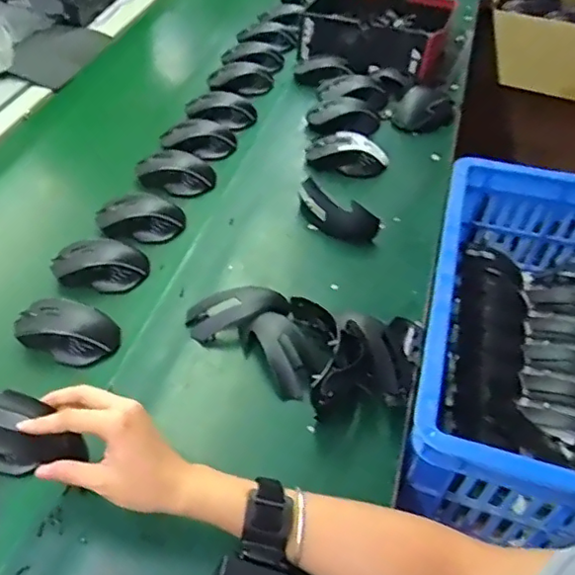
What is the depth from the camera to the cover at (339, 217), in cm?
78.7
